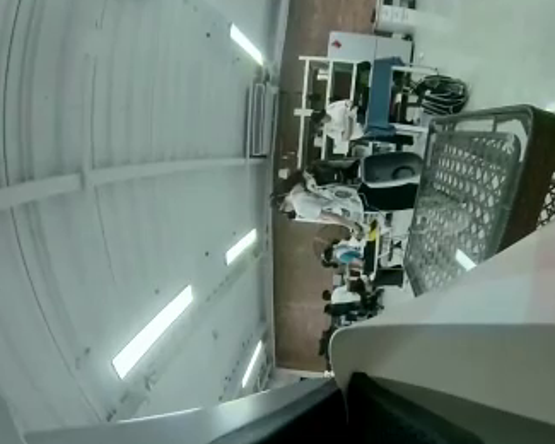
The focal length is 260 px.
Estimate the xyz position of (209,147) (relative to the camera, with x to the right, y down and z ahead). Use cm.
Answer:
(-112.5, -119.8, 427.1)

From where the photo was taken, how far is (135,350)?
1.958 meters

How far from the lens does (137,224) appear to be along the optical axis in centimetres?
272.3

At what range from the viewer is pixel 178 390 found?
3.159 m

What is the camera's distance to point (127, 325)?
243.7 cm

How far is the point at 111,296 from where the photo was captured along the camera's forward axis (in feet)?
7.465

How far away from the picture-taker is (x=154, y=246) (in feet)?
9.979

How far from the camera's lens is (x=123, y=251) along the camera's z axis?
249.5cm

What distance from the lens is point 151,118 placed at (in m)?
2.824

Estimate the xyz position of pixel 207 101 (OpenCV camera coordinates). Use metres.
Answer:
(-1.134, -1.855, 3.986)

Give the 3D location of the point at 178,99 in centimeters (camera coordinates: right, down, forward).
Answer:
(-132.8, -157.4, 330.7)

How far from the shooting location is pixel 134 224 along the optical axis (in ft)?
8.758
